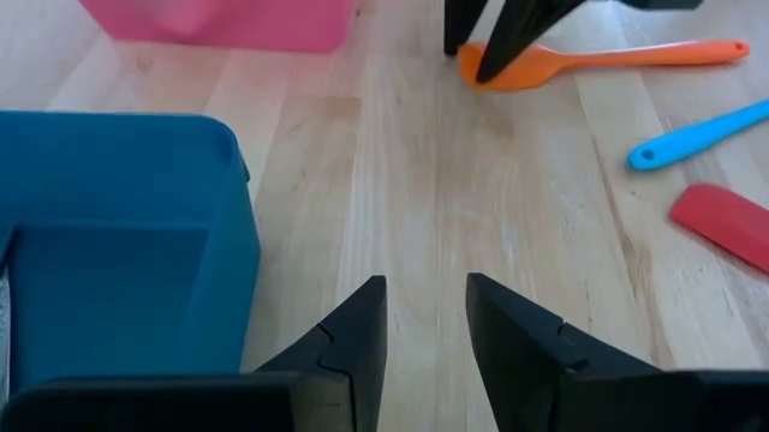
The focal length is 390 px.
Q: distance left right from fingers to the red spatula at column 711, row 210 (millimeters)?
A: right 161 millimeters
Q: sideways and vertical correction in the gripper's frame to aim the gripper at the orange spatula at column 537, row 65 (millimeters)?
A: right 89 millimeters, then up 64 millimeters
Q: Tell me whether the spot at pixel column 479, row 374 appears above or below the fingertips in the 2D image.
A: below
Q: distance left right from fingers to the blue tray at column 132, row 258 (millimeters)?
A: left 132 millimeters
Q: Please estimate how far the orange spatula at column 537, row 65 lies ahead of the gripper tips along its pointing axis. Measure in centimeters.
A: approx. 18.0 centimeters
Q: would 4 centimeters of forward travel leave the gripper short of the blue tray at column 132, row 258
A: yes
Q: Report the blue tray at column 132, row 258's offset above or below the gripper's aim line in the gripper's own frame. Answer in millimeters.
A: down 25 millimeters
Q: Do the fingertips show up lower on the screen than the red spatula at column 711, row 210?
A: yes
